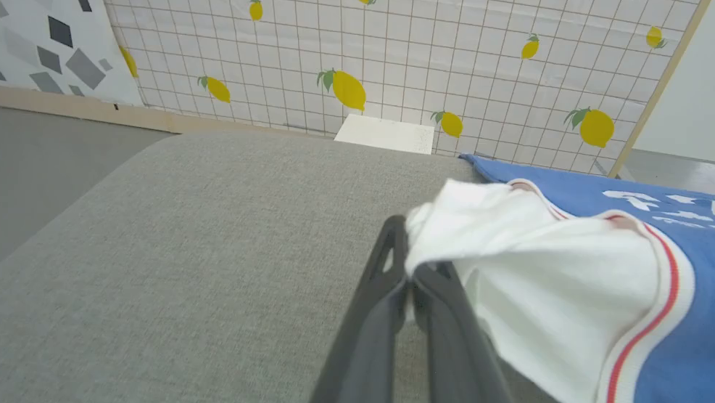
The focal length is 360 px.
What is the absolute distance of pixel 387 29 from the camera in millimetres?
755

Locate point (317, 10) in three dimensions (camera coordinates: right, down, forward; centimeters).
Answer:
(-8.6, -40.8, 76.4)

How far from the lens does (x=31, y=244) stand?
27.9 centimetres

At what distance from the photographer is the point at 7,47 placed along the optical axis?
3.291ft

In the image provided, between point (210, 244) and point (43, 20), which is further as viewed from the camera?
point (43, 20)

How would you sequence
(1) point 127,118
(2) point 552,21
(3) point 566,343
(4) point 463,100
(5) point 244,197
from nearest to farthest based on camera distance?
1. (3) point 566,343
2. (5) point 244,197
3. (2) point 552,21
4. (4) point 463,100
5. (1) point 127,118

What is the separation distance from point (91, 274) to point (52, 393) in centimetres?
8.1

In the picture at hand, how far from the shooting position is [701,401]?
13.6 cm

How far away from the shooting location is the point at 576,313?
12.8cm

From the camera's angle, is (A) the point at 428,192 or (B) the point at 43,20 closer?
(A) the point at 428,192

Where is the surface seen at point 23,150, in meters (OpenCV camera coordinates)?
(-0.901, -0.137, 1.011)

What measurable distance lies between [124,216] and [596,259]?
1.059 feet

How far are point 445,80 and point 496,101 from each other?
0.418ft

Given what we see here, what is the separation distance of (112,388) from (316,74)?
2.556 feet

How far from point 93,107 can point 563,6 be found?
49.02 inches

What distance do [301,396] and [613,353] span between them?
5.73 inches

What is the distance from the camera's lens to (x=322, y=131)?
0.956m

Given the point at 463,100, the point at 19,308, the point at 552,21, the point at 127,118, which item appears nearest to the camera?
the point at 19,308

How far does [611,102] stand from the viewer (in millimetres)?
733

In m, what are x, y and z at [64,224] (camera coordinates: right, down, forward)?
(-0.229, 0.018, 0.294)

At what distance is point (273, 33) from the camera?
2.684 ft

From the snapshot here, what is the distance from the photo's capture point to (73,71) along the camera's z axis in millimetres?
1007

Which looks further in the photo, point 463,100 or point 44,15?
point 44,15
